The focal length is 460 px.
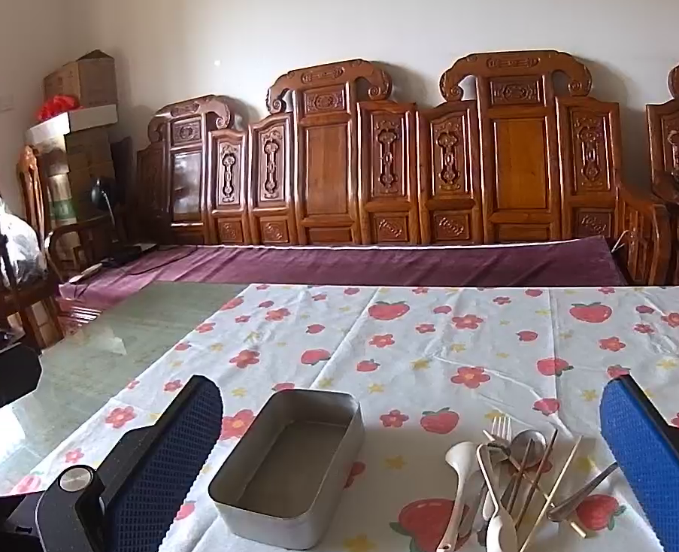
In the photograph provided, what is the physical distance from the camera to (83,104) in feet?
6.38

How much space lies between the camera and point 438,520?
1.383ft

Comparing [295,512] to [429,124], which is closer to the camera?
[295,512]

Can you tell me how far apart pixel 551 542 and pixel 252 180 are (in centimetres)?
172.1

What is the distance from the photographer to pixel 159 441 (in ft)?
0.29

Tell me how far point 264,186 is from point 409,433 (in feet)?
4.73

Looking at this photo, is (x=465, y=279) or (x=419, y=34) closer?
(x=465, y=279)

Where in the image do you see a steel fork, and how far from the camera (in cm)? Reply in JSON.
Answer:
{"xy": [501, 435], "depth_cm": 51.8}

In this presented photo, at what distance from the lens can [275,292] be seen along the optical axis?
3.506ft

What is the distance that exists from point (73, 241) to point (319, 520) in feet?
6.07

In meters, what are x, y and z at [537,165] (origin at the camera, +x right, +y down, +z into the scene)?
(0.643, -0.362, 1.393)

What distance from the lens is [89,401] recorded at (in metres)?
0.72

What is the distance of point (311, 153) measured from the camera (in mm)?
1723

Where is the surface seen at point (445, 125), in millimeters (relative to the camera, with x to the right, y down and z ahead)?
(355, -518, 1503)

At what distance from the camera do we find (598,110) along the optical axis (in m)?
1.27

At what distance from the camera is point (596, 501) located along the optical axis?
0.39 meters

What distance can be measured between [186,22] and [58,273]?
1.24m

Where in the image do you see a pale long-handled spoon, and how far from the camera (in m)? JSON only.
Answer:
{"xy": [457, 479], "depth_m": 0.470}

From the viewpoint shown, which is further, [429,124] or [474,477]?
[429,124]
